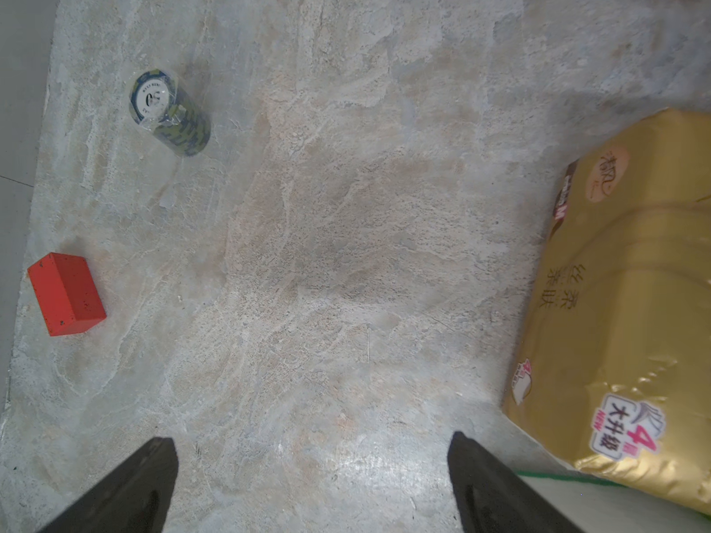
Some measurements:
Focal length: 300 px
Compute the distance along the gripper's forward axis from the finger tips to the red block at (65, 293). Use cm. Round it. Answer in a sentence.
Along where the gripper points, the separation between its tips and the red block at (65, 293) is 14 centimetres.
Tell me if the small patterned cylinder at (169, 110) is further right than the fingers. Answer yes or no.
No.
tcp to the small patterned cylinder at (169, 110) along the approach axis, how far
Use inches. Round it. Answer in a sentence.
Ignoring sideways offset, the small patterned cylinder at (169, 110) is ahead of the fingertips along the tool axis by 7 inches.
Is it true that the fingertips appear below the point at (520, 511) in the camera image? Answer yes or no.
No.
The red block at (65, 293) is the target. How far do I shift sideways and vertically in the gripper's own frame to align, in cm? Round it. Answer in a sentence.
In the end effector's frame, pointing the fingers straight at the red block at (65, 293) calls for a shift of 19 centimetres left and 3 centimetres down.
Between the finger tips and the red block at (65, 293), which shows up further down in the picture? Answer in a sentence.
The finger tips are further down in the picture.
